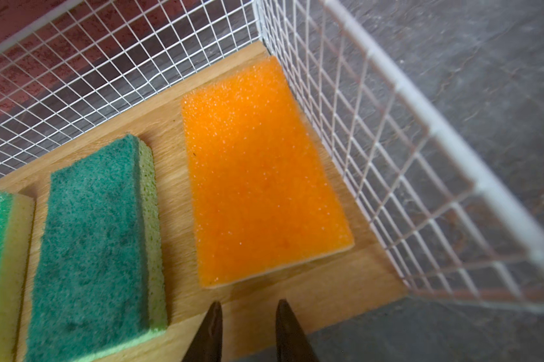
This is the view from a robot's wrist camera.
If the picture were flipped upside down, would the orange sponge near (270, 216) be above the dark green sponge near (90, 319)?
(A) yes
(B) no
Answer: B
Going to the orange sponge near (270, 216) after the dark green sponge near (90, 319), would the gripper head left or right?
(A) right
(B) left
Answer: A
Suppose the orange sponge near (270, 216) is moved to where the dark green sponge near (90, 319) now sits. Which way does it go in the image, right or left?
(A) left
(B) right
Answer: A
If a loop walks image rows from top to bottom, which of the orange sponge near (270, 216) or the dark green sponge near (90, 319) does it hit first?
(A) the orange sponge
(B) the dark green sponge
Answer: A
